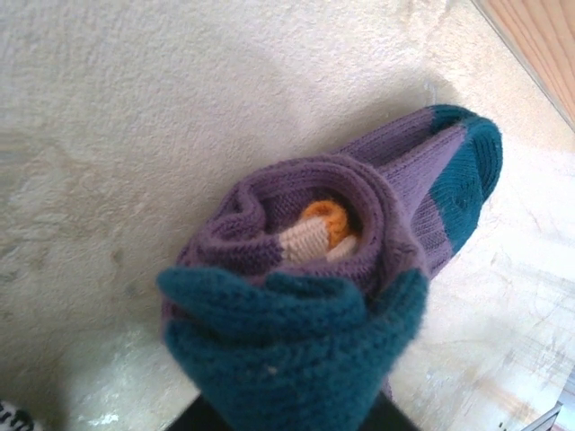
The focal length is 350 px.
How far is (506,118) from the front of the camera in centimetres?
16.7

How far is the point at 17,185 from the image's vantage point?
66 millimetres

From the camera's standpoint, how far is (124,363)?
9.1 centimetres

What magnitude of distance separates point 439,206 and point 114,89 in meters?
0.112

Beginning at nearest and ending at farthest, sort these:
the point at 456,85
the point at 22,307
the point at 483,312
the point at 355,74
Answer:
the point at 22,307
the point at 355,74
the point at 456,85
the point at 483,312

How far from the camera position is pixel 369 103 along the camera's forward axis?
0.112 m

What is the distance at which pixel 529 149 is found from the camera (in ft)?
0.633

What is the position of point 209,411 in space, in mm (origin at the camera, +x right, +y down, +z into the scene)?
(-12, 33, 57)

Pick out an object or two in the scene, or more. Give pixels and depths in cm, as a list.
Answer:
- teal cuff [287, 346]: 5.6 cm
- purple sock [359, 193]: 7.9 cm

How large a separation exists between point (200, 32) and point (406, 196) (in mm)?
67

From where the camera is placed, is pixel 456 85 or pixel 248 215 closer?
pixel 248 215

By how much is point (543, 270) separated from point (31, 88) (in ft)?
1.113

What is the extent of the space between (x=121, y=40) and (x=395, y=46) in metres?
0.082

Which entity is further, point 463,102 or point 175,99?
point 463,102

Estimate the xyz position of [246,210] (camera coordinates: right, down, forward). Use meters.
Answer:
(-0.009, -0.001, 0.084)

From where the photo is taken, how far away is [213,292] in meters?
0.062

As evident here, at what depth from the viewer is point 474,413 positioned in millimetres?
289

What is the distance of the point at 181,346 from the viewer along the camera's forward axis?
0.204 ft
